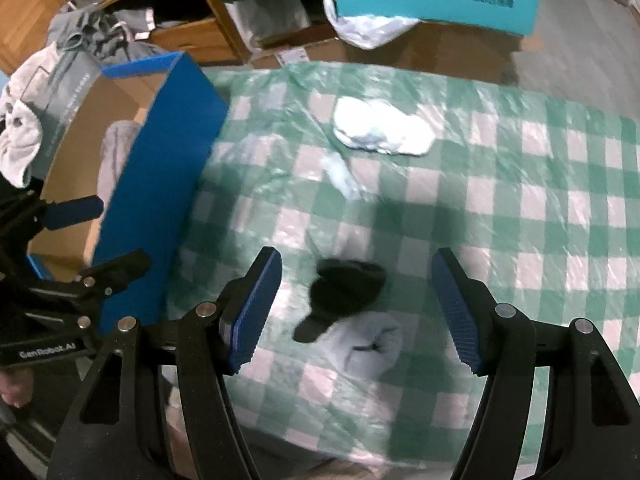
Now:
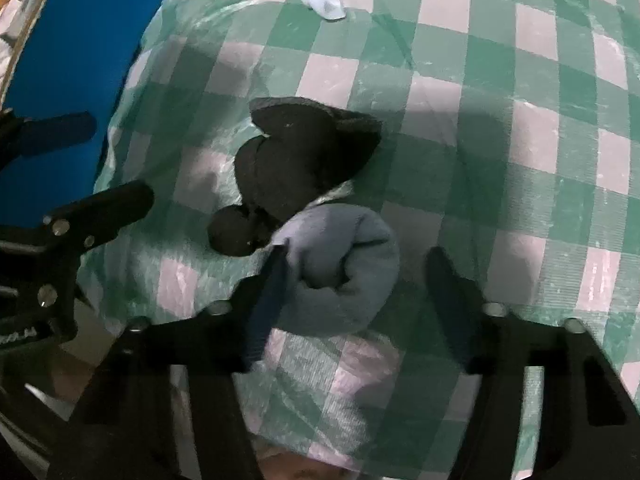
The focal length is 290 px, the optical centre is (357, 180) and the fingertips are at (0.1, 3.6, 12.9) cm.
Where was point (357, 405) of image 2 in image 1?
[379, 421]
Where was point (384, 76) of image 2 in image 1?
[385, 239]
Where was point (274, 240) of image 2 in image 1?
[329, 331]
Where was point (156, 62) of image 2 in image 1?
[229, 214]
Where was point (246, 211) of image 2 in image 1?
[315, 317]
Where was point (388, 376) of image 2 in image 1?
[395, 402]
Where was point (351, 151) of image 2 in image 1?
[372, 287]
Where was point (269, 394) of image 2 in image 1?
[323, 420]
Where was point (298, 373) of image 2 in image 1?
[342, 406]
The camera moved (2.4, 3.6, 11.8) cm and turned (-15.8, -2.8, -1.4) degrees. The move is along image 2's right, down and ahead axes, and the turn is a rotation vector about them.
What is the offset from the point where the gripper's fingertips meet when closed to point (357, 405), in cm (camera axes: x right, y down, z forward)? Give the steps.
Same point in image 1: (379, 421)
Lens distortion: too large to triangulate
Depth ≈ 11.3 cm
Right of the camera ≈ 0.0 cm
Down from the camera ≈ 11.3 cm
Offset = (right, down, depth) - fingertips = (0.0, 11.3, 11.3) - (0.1, 3.6, 12.9) = (-0.1, 7.7, -1.6) cm
Between the fingers? no
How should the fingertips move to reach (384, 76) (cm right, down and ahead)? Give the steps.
Same point in image 1: (385, 239)
Lens distortion: too large to triangulate
Depth ≈ 14.4 cm
Right of the camera ≈ 1.4 cm
Down from the camera ≈ -5.4 cm
Offset = (right, down, depth) - fingertips = (1.4, -5.4, 14.4) - (0.1, 3.6, 12.9) = (1.3, -9.0, 1.5) cm
Between the fingers? no
